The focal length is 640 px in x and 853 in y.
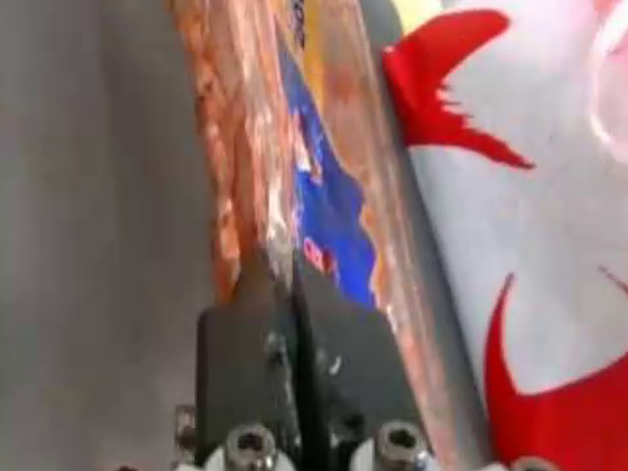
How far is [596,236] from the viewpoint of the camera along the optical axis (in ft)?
1.233

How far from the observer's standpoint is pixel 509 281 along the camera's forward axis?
39.3cm

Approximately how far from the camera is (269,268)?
0.133 m

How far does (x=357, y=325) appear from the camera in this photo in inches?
4.96

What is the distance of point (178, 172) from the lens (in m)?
0.208

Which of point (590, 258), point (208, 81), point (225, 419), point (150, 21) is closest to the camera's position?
point (225, 419)

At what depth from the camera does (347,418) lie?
10.7cm

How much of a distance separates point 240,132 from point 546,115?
306 millimetres

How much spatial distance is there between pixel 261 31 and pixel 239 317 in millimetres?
52

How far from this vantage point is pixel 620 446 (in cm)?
35.0

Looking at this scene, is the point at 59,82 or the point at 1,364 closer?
the point at 1,364

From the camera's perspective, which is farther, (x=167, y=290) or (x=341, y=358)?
(x=167, y=290)

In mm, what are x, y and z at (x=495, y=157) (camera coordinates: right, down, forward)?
(110, -35, 413)

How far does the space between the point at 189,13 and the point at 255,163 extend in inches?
1.39

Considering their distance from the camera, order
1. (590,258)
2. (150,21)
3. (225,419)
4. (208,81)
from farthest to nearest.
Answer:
(590,258), (150,21), (208,81), (225,419)

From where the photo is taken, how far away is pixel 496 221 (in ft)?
1.326

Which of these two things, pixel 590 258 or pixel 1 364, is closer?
pixel 1 364

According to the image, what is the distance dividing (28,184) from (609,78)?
338mm

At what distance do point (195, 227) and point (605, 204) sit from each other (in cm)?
26.0

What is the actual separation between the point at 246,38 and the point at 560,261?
0.288 meters

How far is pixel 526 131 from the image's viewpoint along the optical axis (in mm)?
406

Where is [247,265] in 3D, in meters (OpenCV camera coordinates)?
(-0.014, 0.005, 0.134)

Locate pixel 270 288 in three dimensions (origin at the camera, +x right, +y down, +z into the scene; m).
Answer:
(-0.009, 0.008, 0.128)
